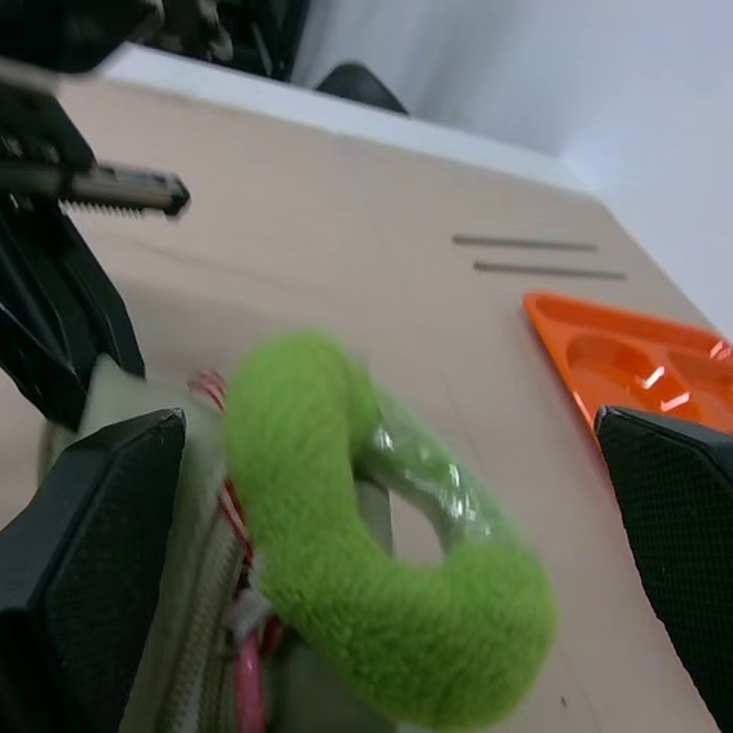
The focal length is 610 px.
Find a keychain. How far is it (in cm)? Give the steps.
Pixel: (373, 564)
Endpoints: (228, 397), (525, 694)
Apparent size = sqrt((525 - 228)^2 + (694 - 397)^2) = 420 px
Physical size ≈ 6.4 cm
Depth = focal length * physical size / apparent size = 610 * 6.4 / 420 = 9.3 cm
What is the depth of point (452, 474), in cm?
10.6
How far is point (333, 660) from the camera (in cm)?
8.4
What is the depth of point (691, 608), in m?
0.075
